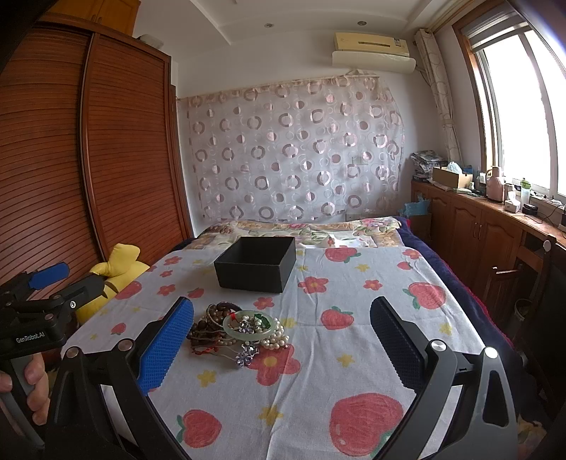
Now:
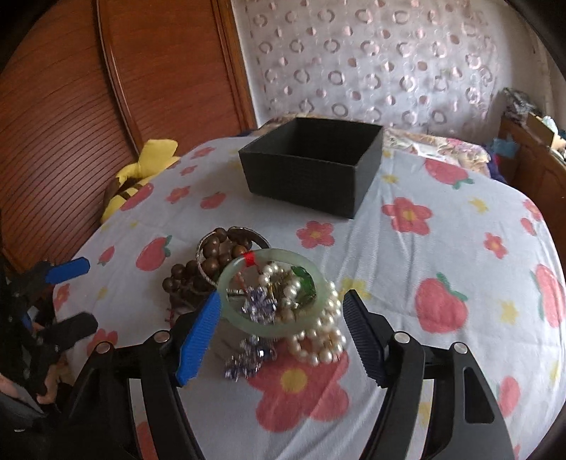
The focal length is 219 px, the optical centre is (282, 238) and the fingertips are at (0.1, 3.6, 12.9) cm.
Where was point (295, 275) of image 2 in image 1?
[258, 318]
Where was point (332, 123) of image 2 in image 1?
[263, 240]
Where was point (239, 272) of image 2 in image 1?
[231, 320]
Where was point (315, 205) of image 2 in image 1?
[260, 289]
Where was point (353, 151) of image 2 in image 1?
[277, 256]
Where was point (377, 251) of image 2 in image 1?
[297, 304]
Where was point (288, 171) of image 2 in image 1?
[244, 272]
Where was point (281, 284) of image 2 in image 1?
[253, 322]
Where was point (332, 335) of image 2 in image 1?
[282, 336]
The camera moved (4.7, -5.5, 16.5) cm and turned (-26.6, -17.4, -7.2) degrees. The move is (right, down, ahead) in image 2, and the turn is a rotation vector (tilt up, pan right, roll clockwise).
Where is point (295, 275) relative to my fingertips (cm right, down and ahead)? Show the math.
Match in image 1: (258, 318)
Lens distortion: too large to triangulate
Depth ~ 14.5 cm
Right of the camera = (x - centre x) * depth / focal length = (295 - 282) * 14.5 / 219 = 0.9 cm
Down from the camera = (y - centre y) * depth / focal length = (275 - 238) * 14.5 / 219 = 2.4 cm
From the fingertips = (right, down, depth) - fingertips = (0.9, 2.4, 14.5) - (0.1, 3.6, 12.9) = (0.8, -1.2, 1.6) cm
Between the fingers? no
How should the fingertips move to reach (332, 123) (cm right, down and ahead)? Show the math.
Match in image 1: (263, 240)
Lens distortion: too large to triangulate
Depth ~ 25.5 cm
Right of the camera ~ 6.7 cm
Down from the camera ~ -15.2 cm
From the fingertips = (right, down, depth) - fingertips = (6.7, -15.2, 25.5) - (0.1, 3.6, 12.9) = (6.6, -18.8, 12.6) cm
Between the fingers? no
